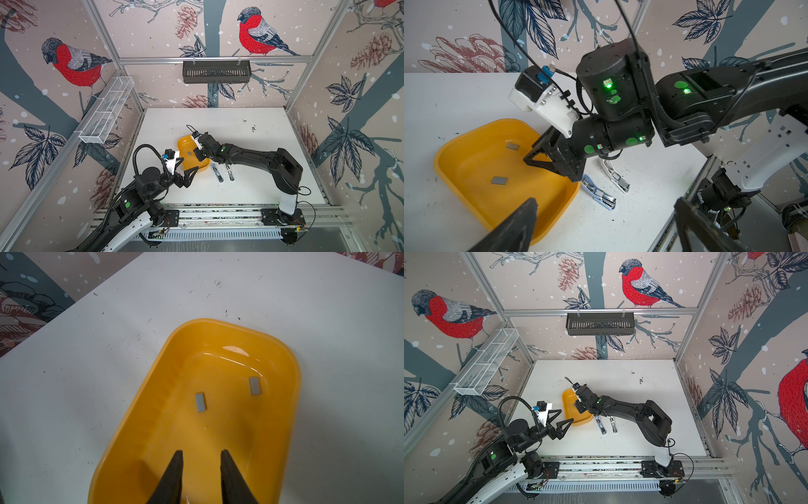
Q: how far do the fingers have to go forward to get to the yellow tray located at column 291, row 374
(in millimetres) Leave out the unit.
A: 85
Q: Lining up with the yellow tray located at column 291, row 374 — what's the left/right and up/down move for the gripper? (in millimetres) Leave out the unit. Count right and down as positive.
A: 105, -15
